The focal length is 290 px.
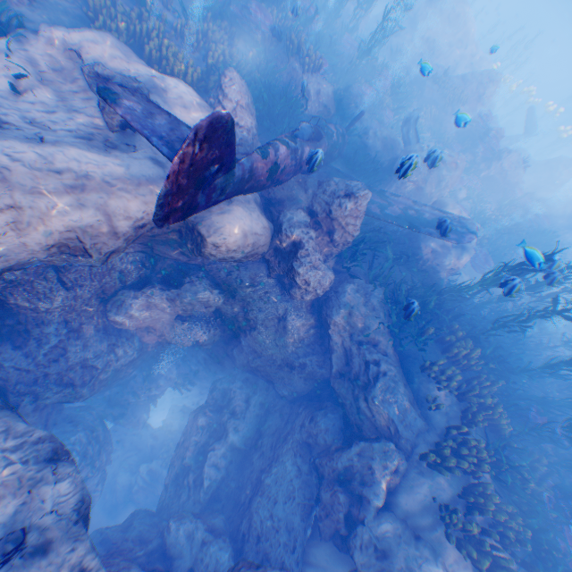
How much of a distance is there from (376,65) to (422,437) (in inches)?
836

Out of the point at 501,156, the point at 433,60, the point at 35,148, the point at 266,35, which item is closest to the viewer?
the point at 35,148

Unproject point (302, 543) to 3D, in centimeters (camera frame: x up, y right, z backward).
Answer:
(-691, 44, -766)

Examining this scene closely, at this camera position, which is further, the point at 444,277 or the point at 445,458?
the point at 444,277

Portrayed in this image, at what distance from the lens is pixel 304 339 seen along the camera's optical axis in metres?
9.85

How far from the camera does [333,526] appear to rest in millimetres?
7395

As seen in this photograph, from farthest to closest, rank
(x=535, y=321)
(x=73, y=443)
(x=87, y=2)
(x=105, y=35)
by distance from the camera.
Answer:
(x=535, y=321) → (x=73, y=443) → (x=87, y=2) → (x=105, y=35)

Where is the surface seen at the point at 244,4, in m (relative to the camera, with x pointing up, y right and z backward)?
(12.48, -1.84, -12.70)

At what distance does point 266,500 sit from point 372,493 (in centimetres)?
328

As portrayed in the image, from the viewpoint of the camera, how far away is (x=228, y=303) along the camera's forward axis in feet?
30.8

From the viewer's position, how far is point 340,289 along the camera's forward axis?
30.1 feet

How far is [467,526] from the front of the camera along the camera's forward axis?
6504 mm

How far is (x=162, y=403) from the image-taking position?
24547 mm

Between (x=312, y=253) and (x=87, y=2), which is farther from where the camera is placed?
(x=87, y=2)

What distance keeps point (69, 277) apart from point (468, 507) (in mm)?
11395

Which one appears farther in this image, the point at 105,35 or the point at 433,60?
the point at 433,60

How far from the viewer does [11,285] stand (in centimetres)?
643

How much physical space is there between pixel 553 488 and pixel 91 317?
48.6 ft

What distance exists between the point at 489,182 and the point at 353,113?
10477 millimetres

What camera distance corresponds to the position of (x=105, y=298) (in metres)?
8.04

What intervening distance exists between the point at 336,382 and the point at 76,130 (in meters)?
9.05

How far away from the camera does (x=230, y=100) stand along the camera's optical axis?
814cm

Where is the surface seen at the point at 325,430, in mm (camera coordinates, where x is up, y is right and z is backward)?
(-4550, 1254, -9016)
